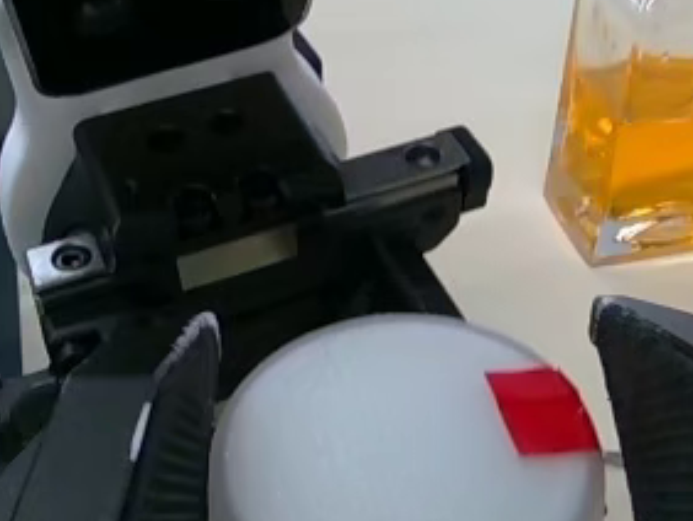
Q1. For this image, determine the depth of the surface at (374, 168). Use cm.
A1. Looks like 15.1 centimeters.

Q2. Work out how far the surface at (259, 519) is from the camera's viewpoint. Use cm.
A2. Its depth is about 8.4 centimeters.

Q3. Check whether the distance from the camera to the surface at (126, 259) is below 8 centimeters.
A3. No

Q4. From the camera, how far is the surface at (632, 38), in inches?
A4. I'd say 14.4 inches.

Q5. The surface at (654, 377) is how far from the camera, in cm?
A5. Somewhere near 8.6 centimeters.

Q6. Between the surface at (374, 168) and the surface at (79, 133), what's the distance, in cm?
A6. 4.5 centimeters

